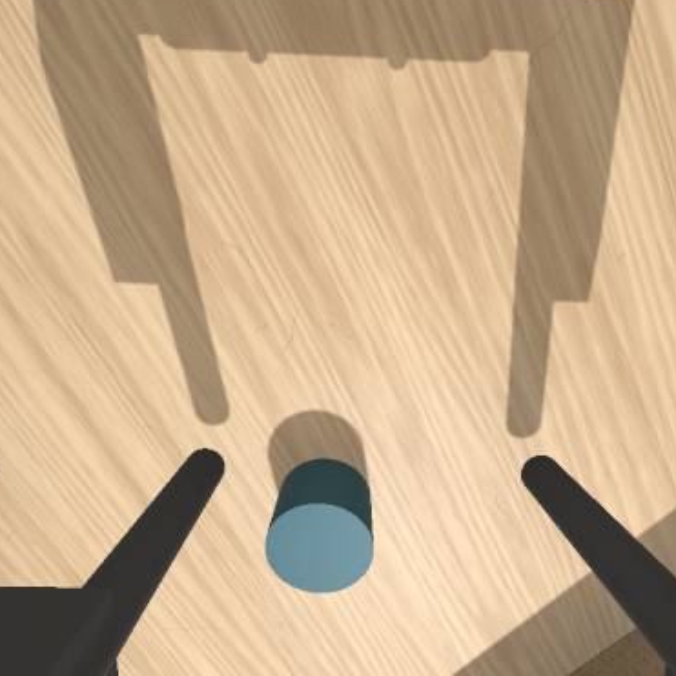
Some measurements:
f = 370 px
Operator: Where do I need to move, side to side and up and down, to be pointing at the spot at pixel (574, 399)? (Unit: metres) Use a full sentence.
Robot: Lining the jaws up with the spot at pixel (574, 399) requires a translation of 0.070 meters to the right and 0.019 meters up.
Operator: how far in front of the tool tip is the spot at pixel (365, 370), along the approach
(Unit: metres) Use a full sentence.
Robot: Only counting the approach direction, the spot at pixel (365, 370) is forward of the fingertip plane by 0.010 meters.
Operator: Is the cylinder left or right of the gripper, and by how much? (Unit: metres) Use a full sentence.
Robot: Measured sideways from the fingers, the position of the cylinder is 0.017 meters to the left.
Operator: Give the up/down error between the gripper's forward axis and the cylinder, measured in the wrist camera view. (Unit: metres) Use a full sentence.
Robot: To line the gripper up with the cylinder in its own frame, it must move 0.015 meters down.
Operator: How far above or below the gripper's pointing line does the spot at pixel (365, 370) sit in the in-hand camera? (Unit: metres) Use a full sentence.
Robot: The tool-frame vertical offset from the gripper line to the spot at pixel (365, 370) comes out to 0.030 meters up.
